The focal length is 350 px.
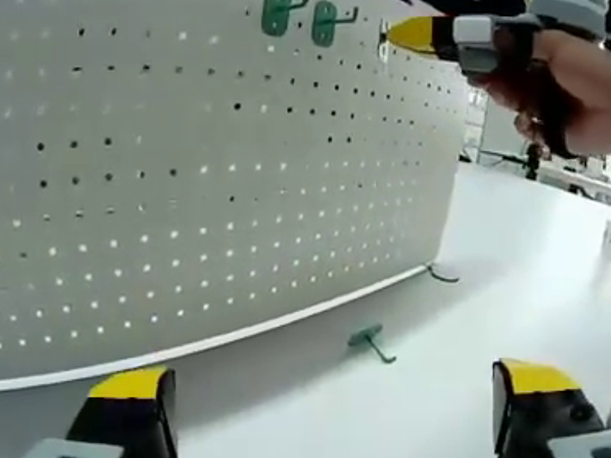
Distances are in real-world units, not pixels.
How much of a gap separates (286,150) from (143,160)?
129 millimetres

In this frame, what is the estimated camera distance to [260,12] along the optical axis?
240 millimetres

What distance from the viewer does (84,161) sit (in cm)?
20.8

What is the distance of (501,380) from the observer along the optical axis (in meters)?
0.090

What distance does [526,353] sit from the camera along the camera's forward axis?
0.341m

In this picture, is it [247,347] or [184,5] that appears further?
[247,347]

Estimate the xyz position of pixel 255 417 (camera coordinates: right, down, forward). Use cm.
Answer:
(-4.4, 15.7, 25.8)

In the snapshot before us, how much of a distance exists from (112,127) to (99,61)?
1.91 inches

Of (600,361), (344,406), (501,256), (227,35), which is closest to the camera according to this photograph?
(227,35)

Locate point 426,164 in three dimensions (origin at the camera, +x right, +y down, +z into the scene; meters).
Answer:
(0.164, -0.087, 0.449)

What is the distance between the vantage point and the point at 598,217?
1038 mm

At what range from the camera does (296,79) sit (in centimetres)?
28.6

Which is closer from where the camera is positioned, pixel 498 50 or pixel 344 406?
pixel 498 50

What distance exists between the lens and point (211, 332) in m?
0.330

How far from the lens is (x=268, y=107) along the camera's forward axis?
0.281m

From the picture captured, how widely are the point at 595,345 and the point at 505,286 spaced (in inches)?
7.57

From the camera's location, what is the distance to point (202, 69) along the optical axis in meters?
0.236

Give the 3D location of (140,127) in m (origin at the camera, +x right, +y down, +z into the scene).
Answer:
(-0.121, -0.071, 0.225)

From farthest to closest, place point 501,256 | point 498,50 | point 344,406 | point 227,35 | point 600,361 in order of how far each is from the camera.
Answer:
1. point 501,256
2. point 600,361
3. point 344,406
4. point 227,35
5. point 498,50

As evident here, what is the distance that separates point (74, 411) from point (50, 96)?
247mm

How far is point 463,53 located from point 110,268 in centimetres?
32.5

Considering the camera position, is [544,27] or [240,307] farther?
[240,307]

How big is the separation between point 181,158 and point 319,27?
169 mm
